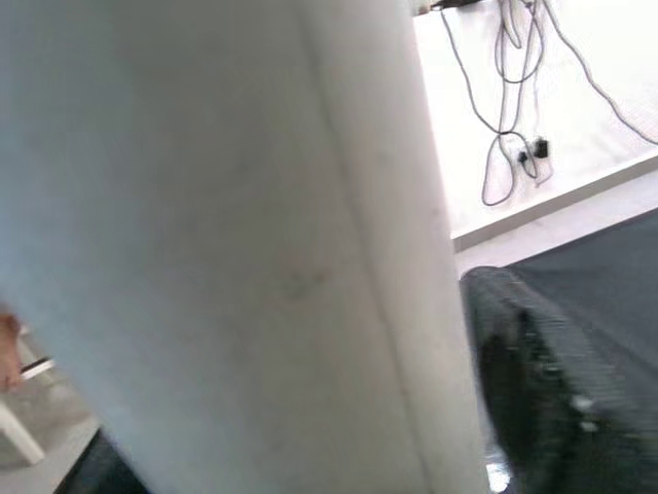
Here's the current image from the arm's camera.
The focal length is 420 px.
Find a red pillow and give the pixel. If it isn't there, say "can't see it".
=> can't see it
Find a leg. Give the pixel, then the depth in mm. If it isn't there, say "can't see it".
=> x=236, y=248, 49 millimetres
Give me the range from the camera to the surface at x=182, y=327. Use mm.
=> About 52 millimetres
